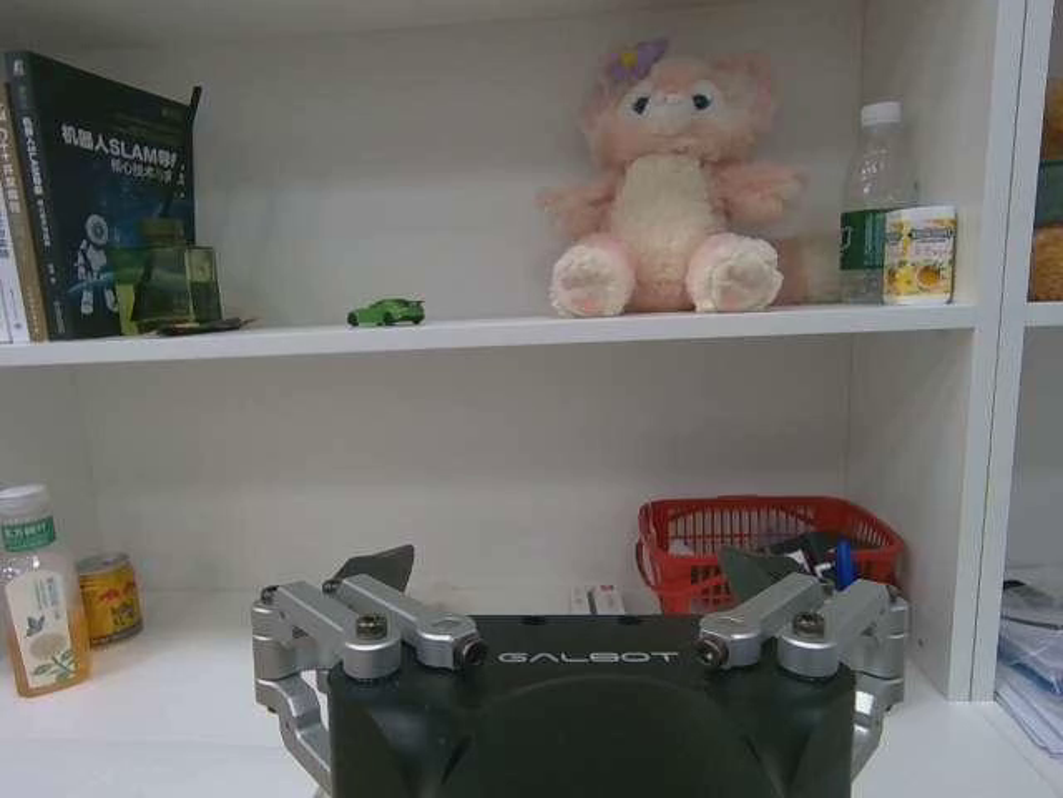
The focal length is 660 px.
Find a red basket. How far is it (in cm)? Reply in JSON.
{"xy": [743, 522], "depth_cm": 78.7}
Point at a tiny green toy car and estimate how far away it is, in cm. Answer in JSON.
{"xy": [386, 311], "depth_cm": 60.0}
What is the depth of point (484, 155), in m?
0.74
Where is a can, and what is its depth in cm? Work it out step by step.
Position in the image: (108, 591)
Endpoints: (102, 554), (118, 639)
Apparent size = sqrt((118 - 102)^2 + (639 - 554)^2) = 86 px
Real size: about 9.7 cm
Depth = focal length * real size / apparent size = 660 * 9.7 / 86 = 74.4 cm
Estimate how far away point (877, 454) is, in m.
0.69
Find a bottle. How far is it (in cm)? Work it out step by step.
Position in the image: (42, 607)
Endpoints: (18, 487), (58, 688)
Apparent size = sqrt((58 - 18)^2 + (688 - 487)^2) = 205 px
Real size: about 20.4 cm
Depth = focal length * real size / apparent size = 660 * 20.4 / 205 = 65.7 cm
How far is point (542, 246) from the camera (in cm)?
75.8
